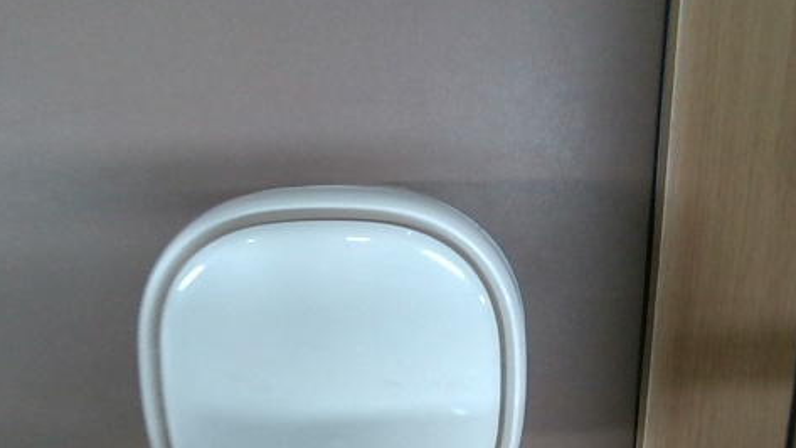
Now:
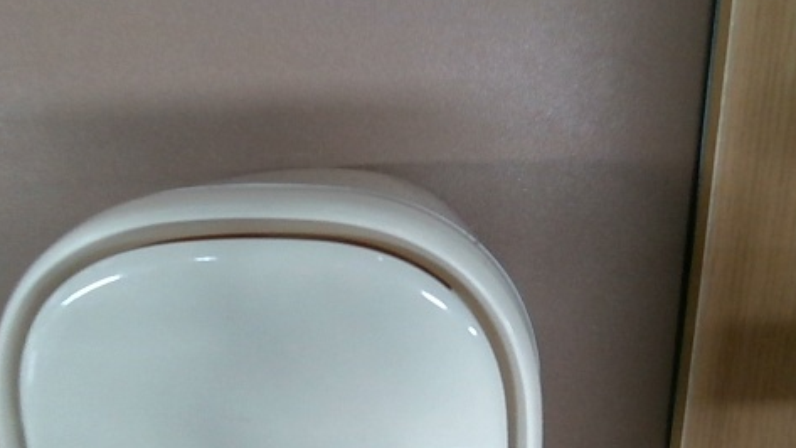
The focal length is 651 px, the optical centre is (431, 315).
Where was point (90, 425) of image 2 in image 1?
[209, 353]
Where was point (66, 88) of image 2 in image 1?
[155, 121]
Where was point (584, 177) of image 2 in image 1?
[564, 193]
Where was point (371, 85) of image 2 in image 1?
[395, 119]
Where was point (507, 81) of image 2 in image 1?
[503, 117]
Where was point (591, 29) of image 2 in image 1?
[568, 77]
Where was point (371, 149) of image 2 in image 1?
[394, 170]
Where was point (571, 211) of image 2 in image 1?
[554, 220]
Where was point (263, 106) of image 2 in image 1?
[310, 136]
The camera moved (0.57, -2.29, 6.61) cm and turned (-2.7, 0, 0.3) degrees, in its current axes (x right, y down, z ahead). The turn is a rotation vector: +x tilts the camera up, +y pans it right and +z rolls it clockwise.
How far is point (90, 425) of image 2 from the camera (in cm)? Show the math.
Match in image 1: (209, 353)
Lens distortion: small
With the camera's turn undone = (209, 353) rotated by (2.7, 0, -0.3) degrees = (209, 323)
Disparity in x = 209 - 90 = 119 px
Pixels from centre = 209 - 431 = -222 px
Depth = (focal length · move right - pixels from centre · move ahead) / disparity = (651 · 0.57 - (-222) · 6.61) / 119 = (371.07 - (-1467.42)) / 119 = 1838.49 / 119 = 15.4 cm
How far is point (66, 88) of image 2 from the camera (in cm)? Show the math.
Match in image 1: (155, 121)
Lens distortion: small
With the camera's turn undone = (155, 121) rotated by (2.7, 0, -0.3) degrees = (150, 89)
Disparity in x = 150 - 66 = 84 px
Pixels from centre = 150 - 431 = -281 px
Depth = (focal length · move right - pixels from centre · move ahead) / disparity = (651 · 0.57 - (-281) · 6.61) / 84 = (371.07 - (-1857.41)) / 84 = 2228.48 / 84 = 26.5 cm
